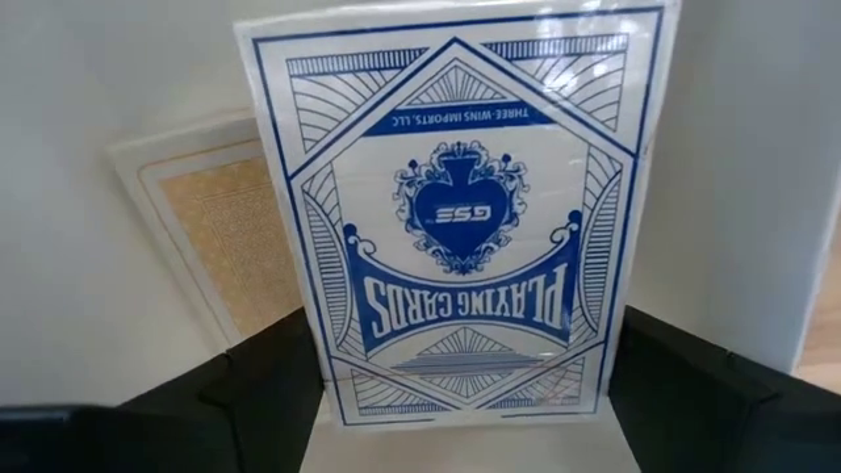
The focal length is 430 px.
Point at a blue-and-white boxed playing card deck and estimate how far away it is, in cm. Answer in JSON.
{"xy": [456, 113], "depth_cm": 6.8}
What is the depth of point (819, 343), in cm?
15.3
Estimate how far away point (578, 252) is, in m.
0.079
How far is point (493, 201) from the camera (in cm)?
7.5
